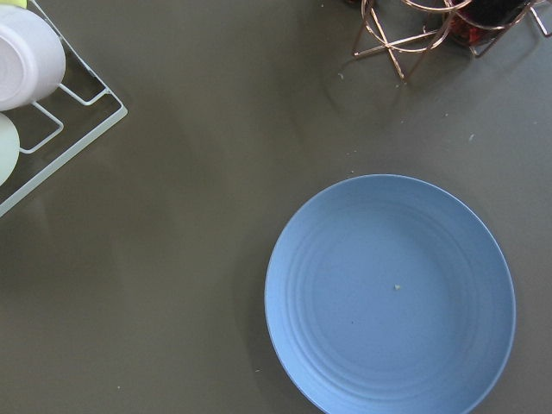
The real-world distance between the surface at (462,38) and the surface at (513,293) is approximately 26.8 cm.
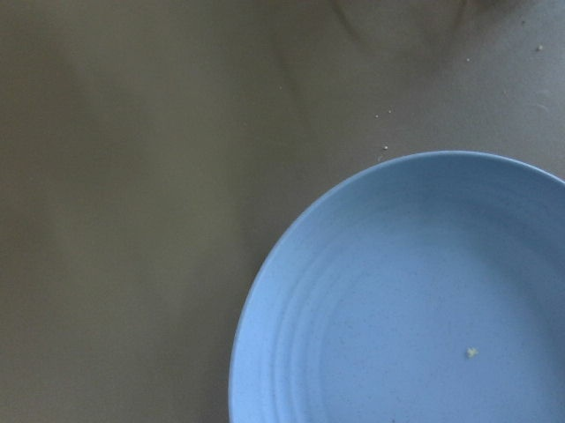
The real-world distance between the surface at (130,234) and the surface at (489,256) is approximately 19.7 cm.
